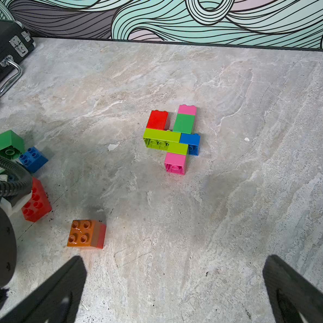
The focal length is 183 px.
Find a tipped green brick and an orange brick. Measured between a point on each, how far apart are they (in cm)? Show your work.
Tipped green brick: pixel (9, 144), depth ≈ 33.8 cm
Orange brick: pixel (84, 234), depth ≈ 23.9 cm
Gap across the image ≈ 22.1 cm
Depth gap = 33.8 - 23.9 = 9.9 cm
Straight-line distance = √(gap across the image² + depth gap²) = √(22.1² + 9.9²) = 24.2 cm
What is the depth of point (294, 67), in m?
0.41
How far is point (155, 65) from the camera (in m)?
0.46
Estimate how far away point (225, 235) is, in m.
0.27
